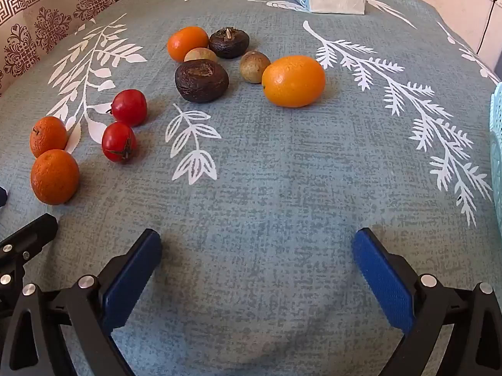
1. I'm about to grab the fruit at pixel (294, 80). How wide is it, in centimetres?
4.3
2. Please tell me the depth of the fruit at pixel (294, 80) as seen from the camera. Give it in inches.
5.7
